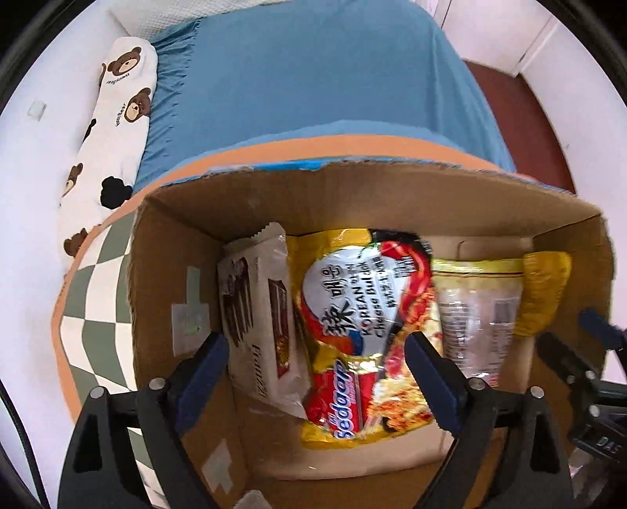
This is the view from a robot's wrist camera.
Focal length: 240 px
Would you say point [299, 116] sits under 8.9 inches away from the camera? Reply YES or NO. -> NO
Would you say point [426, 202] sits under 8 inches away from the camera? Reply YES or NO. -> YES
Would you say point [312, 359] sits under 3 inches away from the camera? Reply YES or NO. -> NO
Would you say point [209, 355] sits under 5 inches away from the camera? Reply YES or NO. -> YES
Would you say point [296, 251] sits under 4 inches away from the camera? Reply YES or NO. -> NO
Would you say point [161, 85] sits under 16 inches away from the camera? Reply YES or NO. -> NO
